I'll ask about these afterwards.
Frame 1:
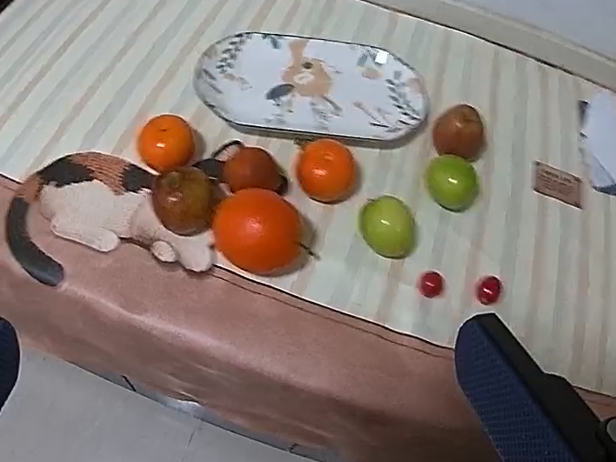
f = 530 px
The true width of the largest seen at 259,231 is 8.1 cm.
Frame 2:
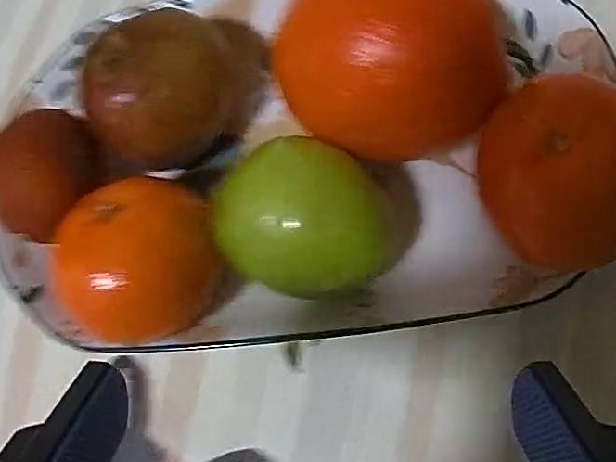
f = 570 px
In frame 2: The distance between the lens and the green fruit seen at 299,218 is 17.4 cm.
